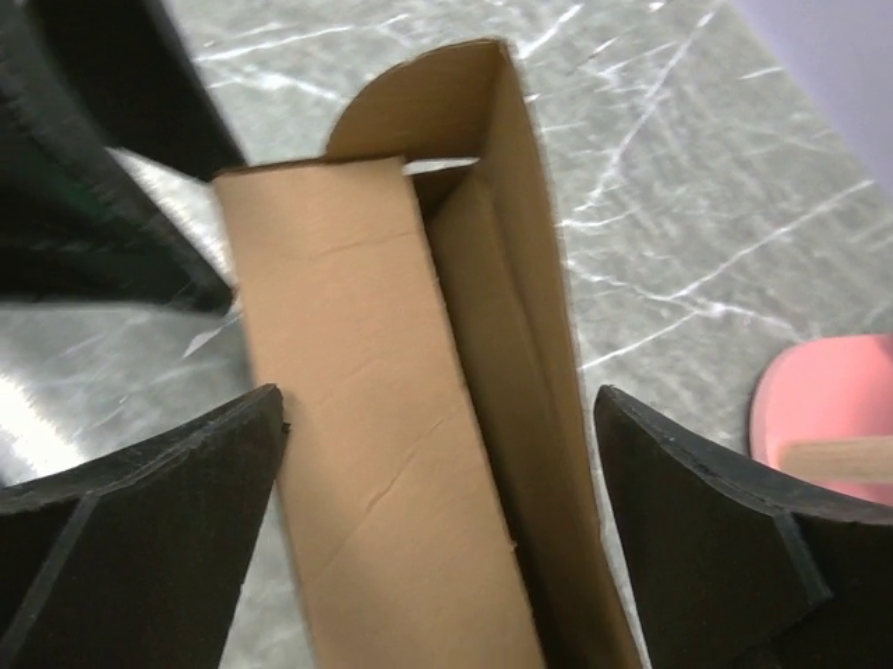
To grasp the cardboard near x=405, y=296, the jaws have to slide left.
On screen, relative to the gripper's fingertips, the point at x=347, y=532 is lower.
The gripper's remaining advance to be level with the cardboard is 1.5 inches.
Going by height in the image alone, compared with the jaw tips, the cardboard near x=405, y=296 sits higher.
